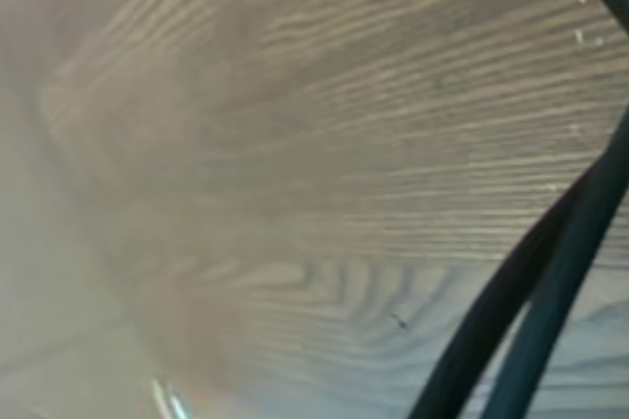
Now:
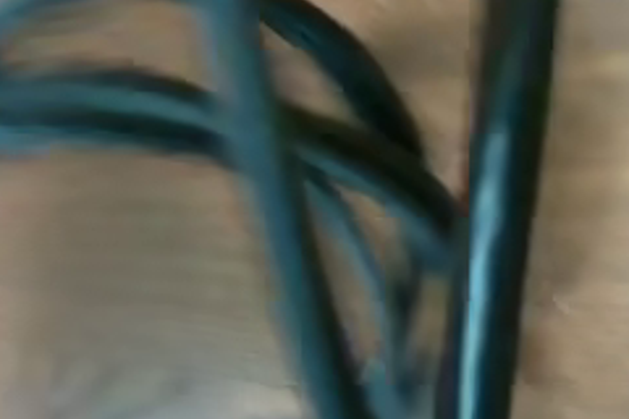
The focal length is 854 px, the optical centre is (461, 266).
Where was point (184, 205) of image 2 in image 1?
[518, 105]
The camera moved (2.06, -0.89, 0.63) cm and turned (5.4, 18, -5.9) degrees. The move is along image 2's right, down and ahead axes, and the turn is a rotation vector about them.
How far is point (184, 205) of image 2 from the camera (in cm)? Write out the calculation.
Match in image 1: (518, 105)
Lens distortion: small
Without the rotation = (518, 105) rotated by (-5.4, -18, 5.9) degrees = (259, 177)
Disparity in x = 259 - 184 = 75 px
Pixels from centre = 259 - 461 = -202 px
Depth = (focal length × move right - pixels from centre × move ahead) / disparity = (854 × 2.06 - (-202) × 0.63) / 75 = (1759.24 - (-127.26)) / 75 = 1886.5 / 75 = 25.2 cm
